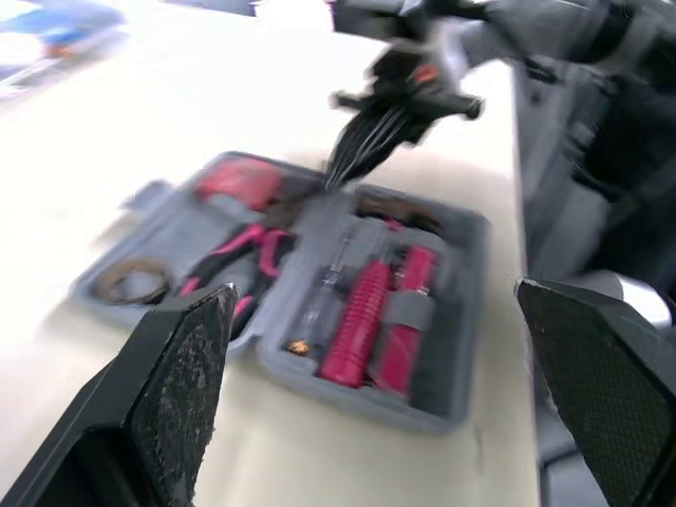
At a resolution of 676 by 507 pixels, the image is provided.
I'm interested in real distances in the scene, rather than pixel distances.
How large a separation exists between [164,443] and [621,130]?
1.01m

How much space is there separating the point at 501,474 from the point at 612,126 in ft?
2.91

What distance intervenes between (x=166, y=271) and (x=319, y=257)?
0.10 m

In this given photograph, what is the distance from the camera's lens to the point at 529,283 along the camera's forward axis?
9.9 cm

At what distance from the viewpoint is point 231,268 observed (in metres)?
0.27

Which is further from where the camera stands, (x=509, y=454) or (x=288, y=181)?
(x=288, y=181)

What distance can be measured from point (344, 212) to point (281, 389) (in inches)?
5.85

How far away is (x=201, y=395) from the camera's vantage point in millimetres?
78

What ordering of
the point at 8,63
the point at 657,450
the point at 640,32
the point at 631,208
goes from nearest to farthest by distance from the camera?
the point at 657,450
the point at 640,32
the point at 8,63
the point at 631,208

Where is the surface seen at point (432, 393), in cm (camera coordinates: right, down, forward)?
(4.9, 7.3, 22.1)

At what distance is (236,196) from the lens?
33.1cm

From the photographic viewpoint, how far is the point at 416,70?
27.0cm

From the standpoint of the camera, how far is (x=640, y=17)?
0.30 metres

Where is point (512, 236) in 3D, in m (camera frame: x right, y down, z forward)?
(0.143, -0.016, 0.345)

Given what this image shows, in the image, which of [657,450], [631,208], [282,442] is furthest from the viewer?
[631,208]

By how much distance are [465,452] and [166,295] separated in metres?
0.19

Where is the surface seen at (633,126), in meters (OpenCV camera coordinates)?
(0.575, -0.256, 0.809)

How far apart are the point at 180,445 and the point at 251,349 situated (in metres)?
0.18

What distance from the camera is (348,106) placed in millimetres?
315

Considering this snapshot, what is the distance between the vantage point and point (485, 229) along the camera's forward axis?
324 mm

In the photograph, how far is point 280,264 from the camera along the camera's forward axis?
0.909 feet

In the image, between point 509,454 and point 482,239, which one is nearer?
point 509,454

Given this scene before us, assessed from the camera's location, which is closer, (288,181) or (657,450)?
(657,450)
